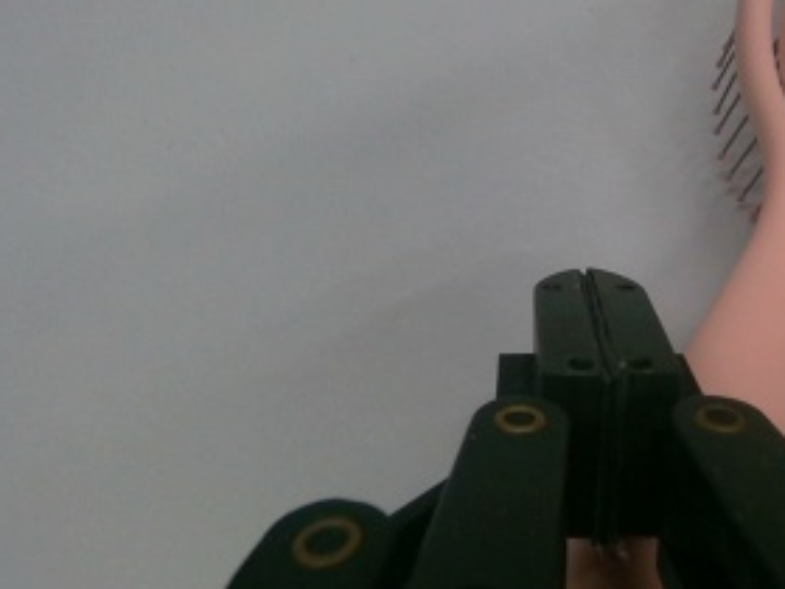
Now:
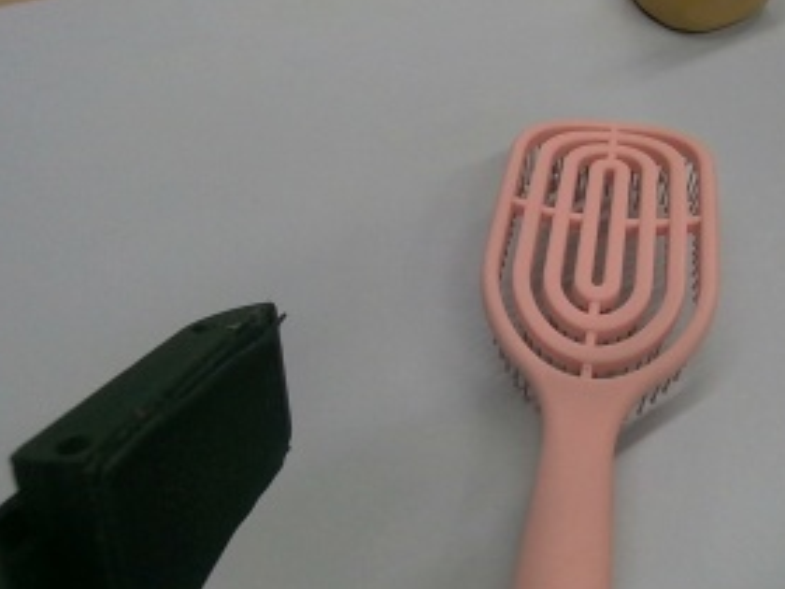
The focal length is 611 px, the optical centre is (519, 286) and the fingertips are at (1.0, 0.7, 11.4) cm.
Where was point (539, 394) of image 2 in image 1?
[772, 170]
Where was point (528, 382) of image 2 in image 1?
[759, 160]
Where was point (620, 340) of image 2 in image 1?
out of view
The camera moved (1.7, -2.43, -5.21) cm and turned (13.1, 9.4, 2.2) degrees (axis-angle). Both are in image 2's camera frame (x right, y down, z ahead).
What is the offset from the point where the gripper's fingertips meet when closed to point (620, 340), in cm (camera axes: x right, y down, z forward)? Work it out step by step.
Same point in image 1: out of view, so can't triangulate
Depth by eye ≈ 18.7 cm
Right of the camera = (x - centre x) · depth / focal length = (620 - 519) · 18.7 / 611 = 3.1 cm
Down from the camera = (y - centre y) · depth / focal length = (340 - 286) · 18.7 / 611 = 1.7 cm
From the fingertips = (right, down, depth) - fingertips = (3.1, 1.7, 18.7) - (1.0, 0.7, 11.4) = (2.1, 1.0, 7.3) cm
Between the fingers? no
